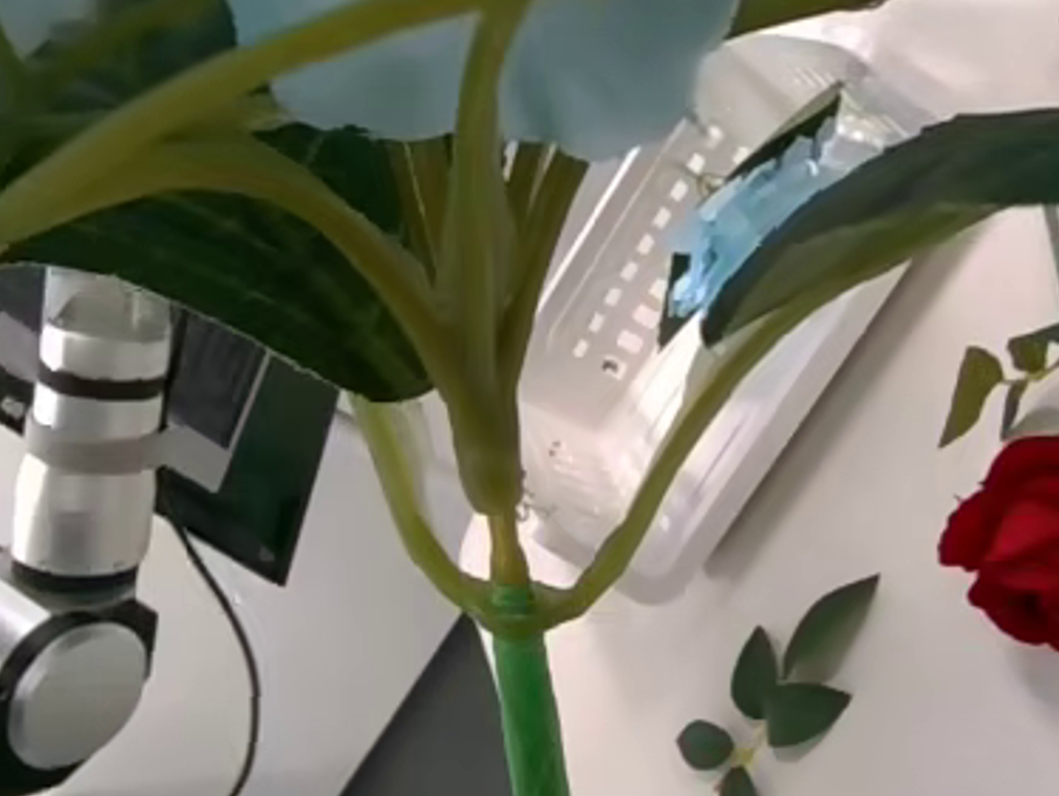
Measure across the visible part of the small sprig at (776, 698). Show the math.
Actual size ~ 13.6 cm
Endpoints: (717, 792), (850, 584)
Apparent size = sqrt((850 - 717)**2 + (792 - 584)**2) = 247 px
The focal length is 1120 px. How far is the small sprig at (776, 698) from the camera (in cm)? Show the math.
Distance from the camera = focal length * actual size / apparent size = 1120 * 13.6 / 247 = 61.7 cm
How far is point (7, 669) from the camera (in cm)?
65.6
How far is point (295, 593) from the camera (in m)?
2.781
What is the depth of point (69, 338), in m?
0.613
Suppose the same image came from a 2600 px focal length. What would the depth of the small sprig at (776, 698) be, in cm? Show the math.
Distance from the camera = focal length * actual size / apparent size = 2600 * 13.6 / 247 = 143.2 cm
